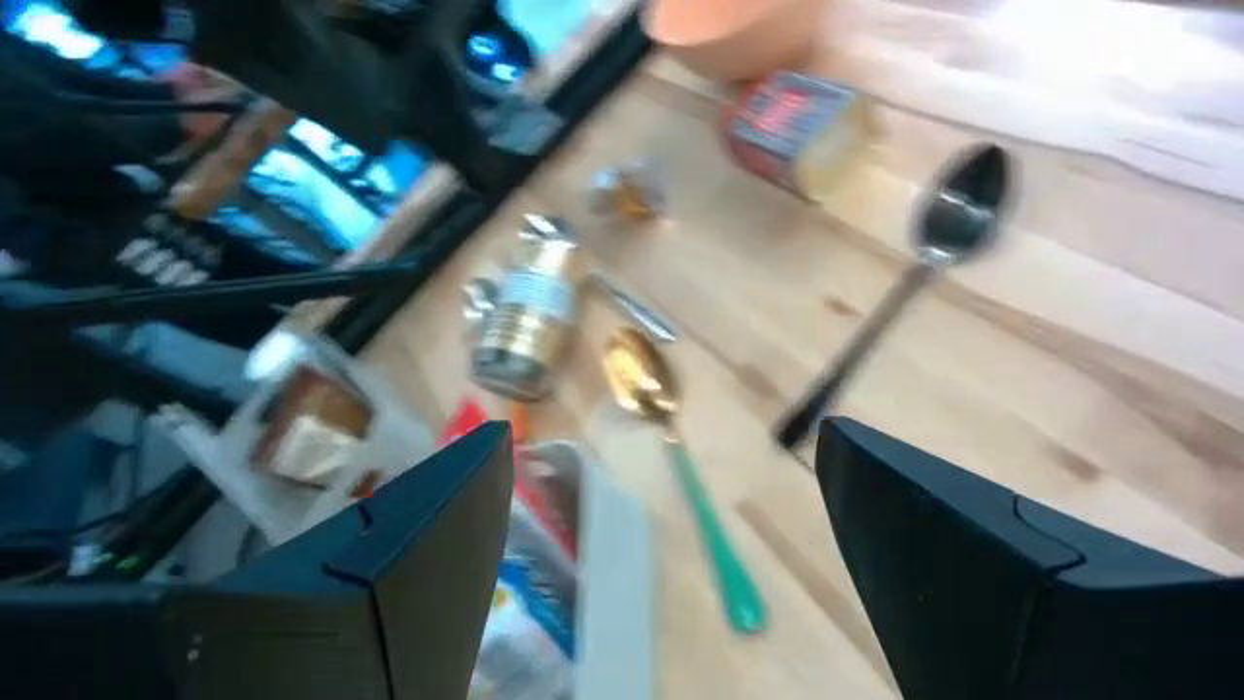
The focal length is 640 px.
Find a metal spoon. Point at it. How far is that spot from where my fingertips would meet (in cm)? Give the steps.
Where the fingertips would meet: pixel (680, 454), depth ≈ 10.9 cm
Metal spoon: pixel (636, 368), depth ≈ 40.8 cm
Ahead = object depth - fingertip depth = 40.8 - 10.9 = 29.9 cm
Right of the fingertips ≈ 0.1 cm
Down from the fingertips ≈ -0.4 cm
Distance = √(ahead² + right² + down²) = √(29.9² + 0.1² + (-0.4)²) = 29.9 cm
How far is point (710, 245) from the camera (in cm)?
46.2
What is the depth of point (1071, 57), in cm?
37.8
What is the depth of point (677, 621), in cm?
33.8
